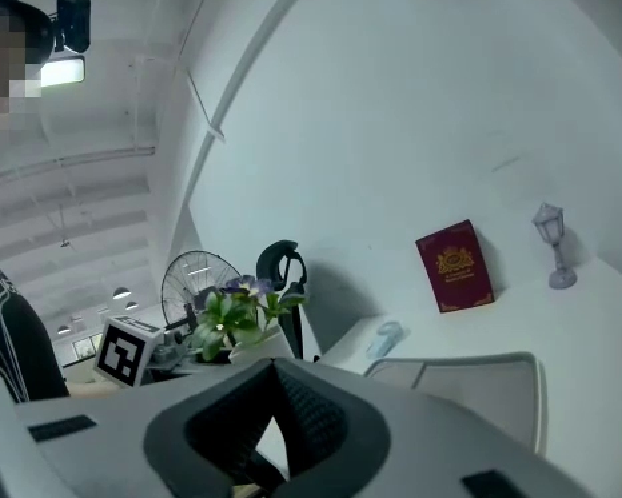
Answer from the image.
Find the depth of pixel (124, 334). Estimated at 0.143 m.
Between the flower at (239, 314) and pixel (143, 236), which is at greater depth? It's pixel (143, 236).
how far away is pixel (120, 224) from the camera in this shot That's 2.937 m.
